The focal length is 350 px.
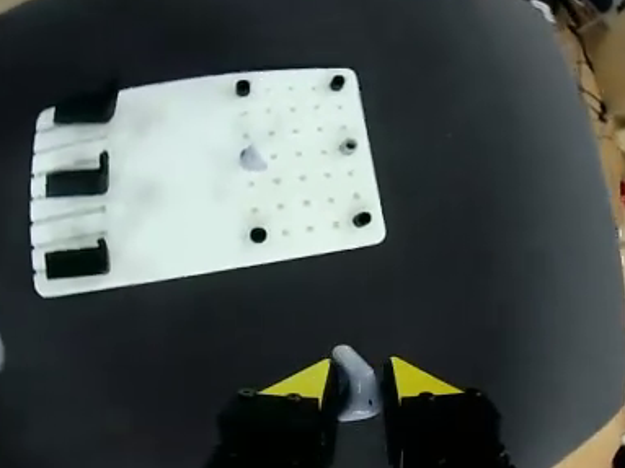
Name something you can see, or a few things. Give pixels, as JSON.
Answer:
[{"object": "small lavender earbud", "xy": [351, 384]}]

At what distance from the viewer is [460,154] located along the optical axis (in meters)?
0.30

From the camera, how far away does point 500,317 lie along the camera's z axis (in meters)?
0.29

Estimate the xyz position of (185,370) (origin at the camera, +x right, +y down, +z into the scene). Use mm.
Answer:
(-101, 102, 238)

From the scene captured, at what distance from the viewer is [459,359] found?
0.908ft

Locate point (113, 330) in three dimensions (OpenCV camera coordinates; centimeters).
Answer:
(-15.9, 7.2, 23.1)

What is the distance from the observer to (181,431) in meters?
0.23

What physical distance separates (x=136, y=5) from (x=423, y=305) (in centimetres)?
40.7

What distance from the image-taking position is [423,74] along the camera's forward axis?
1.005 feet

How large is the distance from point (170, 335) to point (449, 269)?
0.780 ft

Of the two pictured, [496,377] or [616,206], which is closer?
[496,377]

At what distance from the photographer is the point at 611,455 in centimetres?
113.2

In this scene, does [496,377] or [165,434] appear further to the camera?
[496,377]

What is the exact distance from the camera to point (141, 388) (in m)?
0.23

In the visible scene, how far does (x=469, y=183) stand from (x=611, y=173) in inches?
73.33

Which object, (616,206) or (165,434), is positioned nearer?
(165,434)

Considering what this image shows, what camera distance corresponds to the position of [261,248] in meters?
0.25

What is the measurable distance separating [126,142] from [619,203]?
7.062 feet
